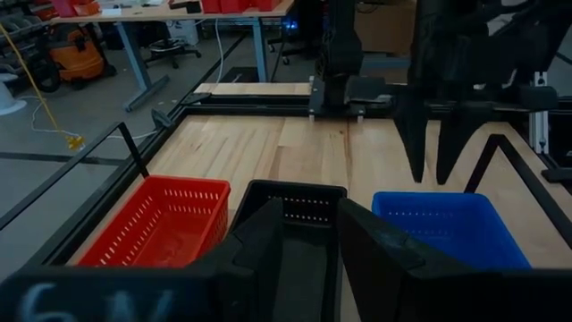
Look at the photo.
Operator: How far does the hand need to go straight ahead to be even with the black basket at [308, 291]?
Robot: 5.7 inches
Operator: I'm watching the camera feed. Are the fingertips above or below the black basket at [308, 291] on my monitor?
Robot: above
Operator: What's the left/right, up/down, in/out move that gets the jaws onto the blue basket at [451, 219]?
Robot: right by 6.7 inches, down by 4.4 inches, forward by 7.2 inches
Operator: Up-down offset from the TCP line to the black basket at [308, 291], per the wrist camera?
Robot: down by 6.9 inches
